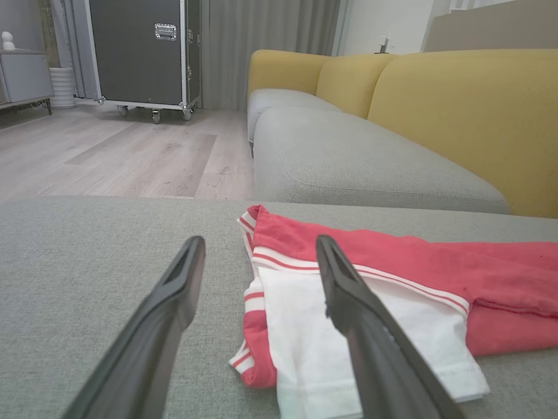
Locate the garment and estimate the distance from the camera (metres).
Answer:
(468, 267), 0.246 metres

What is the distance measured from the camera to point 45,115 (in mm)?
2259

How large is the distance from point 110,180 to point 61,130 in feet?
3.49

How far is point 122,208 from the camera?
0.34 metres

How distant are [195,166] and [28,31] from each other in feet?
7.71

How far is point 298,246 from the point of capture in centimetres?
24.7

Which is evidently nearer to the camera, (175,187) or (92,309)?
(92,309)

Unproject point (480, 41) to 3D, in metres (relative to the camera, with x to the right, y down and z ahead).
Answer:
(0.883, -0.737, 1.294)

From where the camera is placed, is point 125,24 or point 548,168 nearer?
point 548,168

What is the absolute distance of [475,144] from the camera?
0.86m

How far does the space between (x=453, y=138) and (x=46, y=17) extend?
3233mm

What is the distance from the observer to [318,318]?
0.19 m

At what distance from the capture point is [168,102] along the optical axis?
2327 millimetres

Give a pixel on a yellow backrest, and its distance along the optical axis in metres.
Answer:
(497, 116), 0.803 metres

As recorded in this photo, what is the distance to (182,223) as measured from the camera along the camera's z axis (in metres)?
0.32

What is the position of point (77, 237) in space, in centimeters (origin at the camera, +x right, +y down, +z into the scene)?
(-20.5, 2.8, 27.1)

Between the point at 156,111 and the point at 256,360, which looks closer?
the point at 256,360

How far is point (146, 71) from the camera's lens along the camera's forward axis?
7.217 feet

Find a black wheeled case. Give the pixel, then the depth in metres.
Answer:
(142, 53), 2.143 metres

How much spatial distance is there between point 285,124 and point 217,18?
2.73 metres
